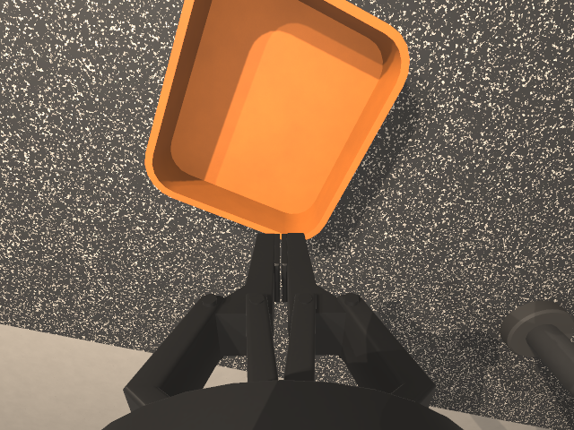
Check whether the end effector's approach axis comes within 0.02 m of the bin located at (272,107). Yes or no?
no

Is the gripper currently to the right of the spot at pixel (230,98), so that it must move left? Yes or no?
yes

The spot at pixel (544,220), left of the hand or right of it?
right

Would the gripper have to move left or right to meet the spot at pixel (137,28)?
left

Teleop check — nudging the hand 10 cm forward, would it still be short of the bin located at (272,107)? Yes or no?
yes

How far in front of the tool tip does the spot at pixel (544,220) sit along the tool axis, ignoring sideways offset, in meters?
0.21 m

